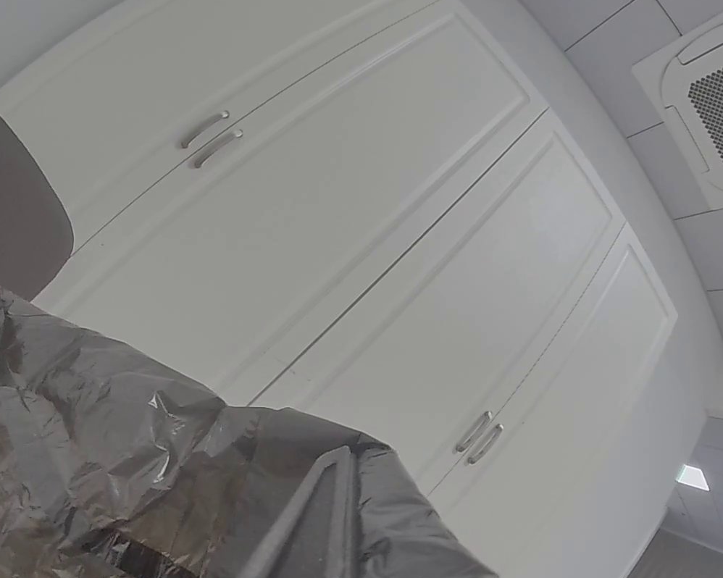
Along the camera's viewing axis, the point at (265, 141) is 65.0 cm out.
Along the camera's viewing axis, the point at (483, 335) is 76.7 cm out.
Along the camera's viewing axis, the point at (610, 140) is 174.9 cm out.
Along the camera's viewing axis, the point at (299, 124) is 67.0 cm out.
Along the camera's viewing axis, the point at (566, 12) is 149.6 cm out.
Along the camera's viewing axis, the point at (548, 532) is 81.6 cm out.
